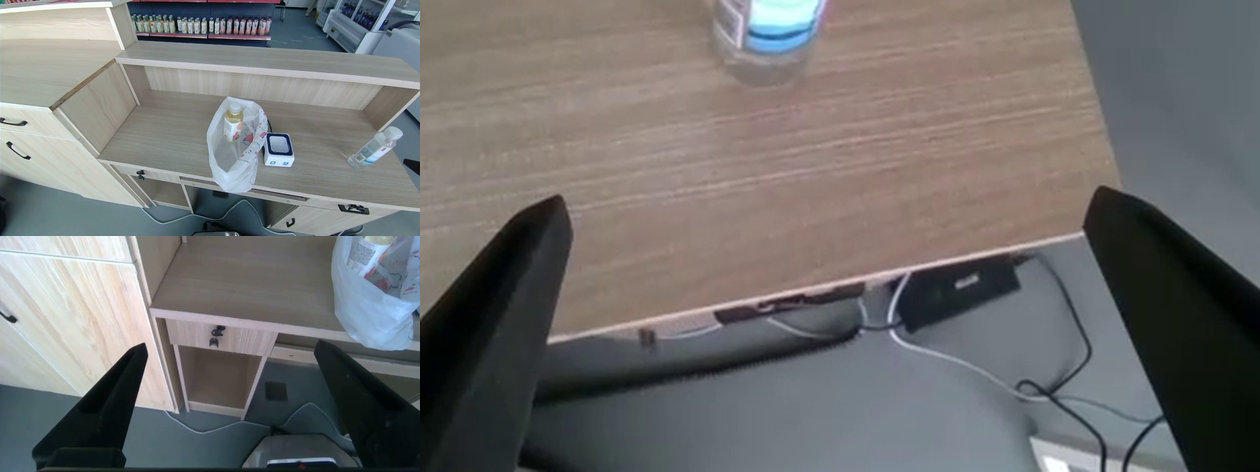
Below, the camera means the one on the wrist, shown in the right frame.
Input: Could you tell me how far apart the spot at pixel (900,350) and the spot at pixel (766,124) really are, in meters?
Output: approximately 0.796 meters
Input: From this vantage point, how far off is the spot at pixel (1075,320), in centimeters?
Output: approximately 117.0 centimeters
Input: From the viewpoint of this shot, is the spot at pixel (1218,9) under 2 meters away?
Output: yes
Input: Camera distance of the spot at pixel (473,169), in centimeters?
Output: approximately 31.4 centimeters
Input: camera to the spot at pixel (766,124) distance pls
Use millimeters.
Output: approximately 348 millimeters
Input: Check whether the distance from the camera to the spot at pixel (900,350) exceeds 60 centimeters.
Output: yes
